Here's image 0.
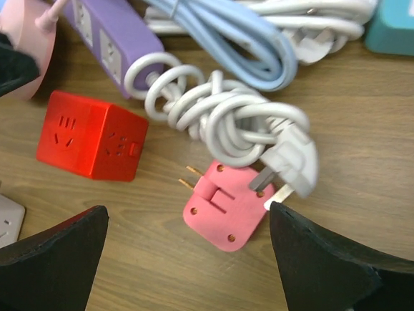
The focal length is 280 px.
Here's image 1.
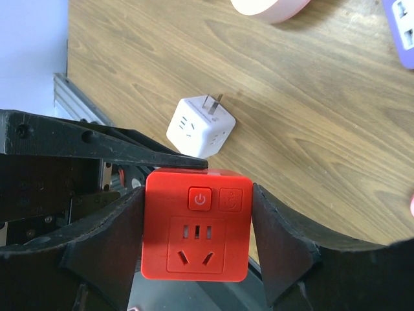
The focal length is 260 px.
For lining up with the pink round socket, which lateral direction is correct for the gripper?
Right
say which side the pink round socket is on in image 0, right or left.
Left
